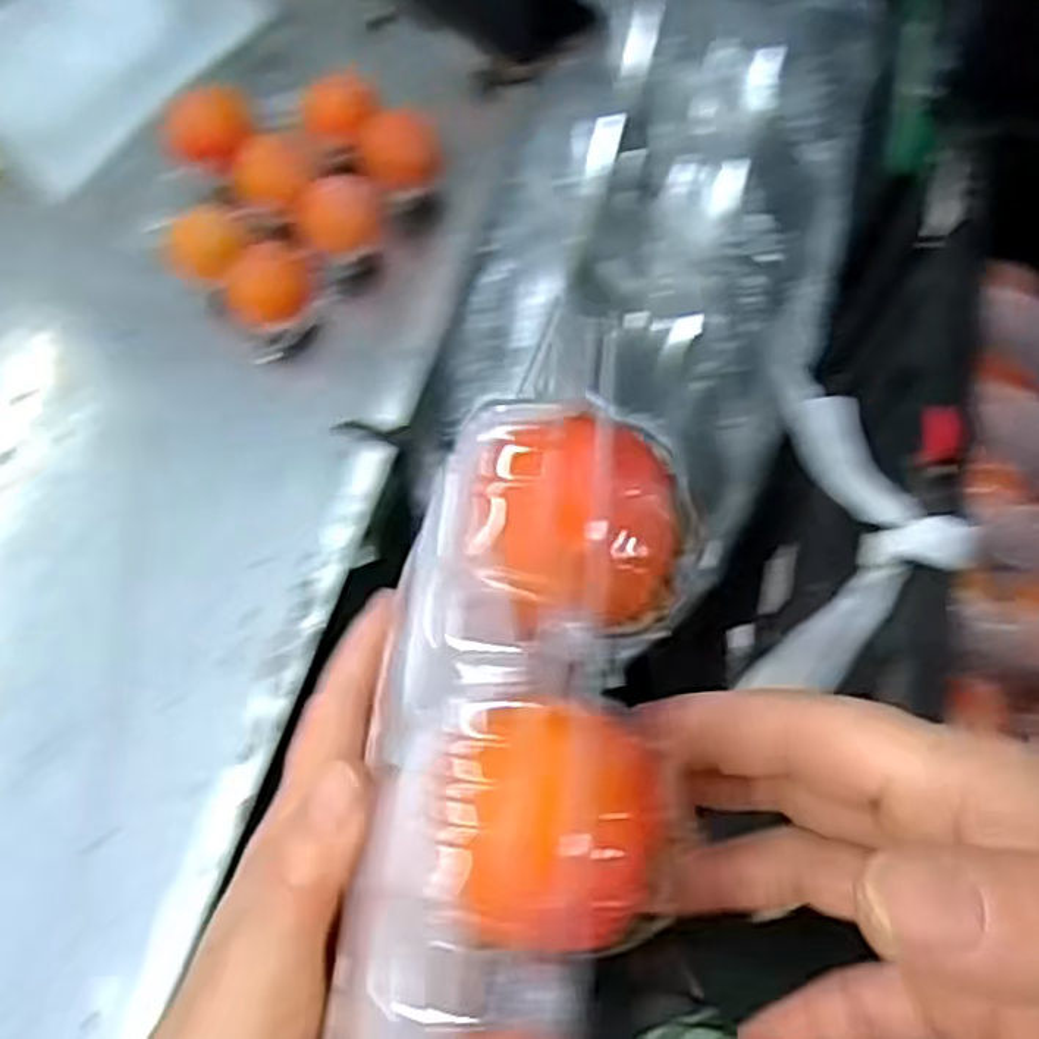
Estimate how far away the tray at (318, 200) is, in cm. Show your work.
Endpoints: (305, 89), (305, 342)
True span ≈ 15.1 cm
Apparent span = 342 - 89 = 253 px
Focal length ≈ 1010 px
Distance from the camera = focal length · true span / apparent span = 1010 · 15.1 / 253 = 60.3 cm
